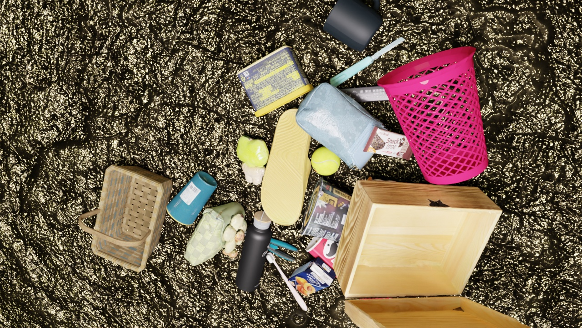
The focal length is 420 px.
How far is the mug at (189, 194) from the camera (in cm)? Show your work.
Edges: (208, 173), (175, 220)
True size across the view ≈ 14.1 cm
Size in pixels = √((208 - 175)² + (220 - 173)²) = 57 px
Depth = focal length · true size / size in pixels = 420 · 14.1 / 57 = 103.9 cm
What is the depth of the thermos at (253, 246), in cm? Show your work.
Edges: (264, 211), (244, 291)
True size across the view ≈ 19.8 cm
Size in pixels = √((264 - 244)² + (291 - 211)²) = 82 px
Depth = focal length · true size / size in pixels = 420 · 19.8 / 82 = 101.4 cm
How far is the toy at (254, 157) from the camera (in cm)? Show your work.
Edges: (255, 138), (255, 185)
True size across the view ≈ 10.9 cm
Size in pixels = 185 - 138 = 47 px
Depth = focal length · true size / size in pixels = 420 · 10.9 / 47 = 97.4 cm
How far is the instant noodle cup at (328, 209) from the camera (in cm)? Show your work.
Edges: (322, 177), (304, 234)
True size across the view ≈ 13.4 cm
Size in pixels = √((322 - 304)² + (234 - 177)²) = 60 px
Depth = focal length · true size / size in pixels = 420 · 13.4 / 60 = 93.8 cm
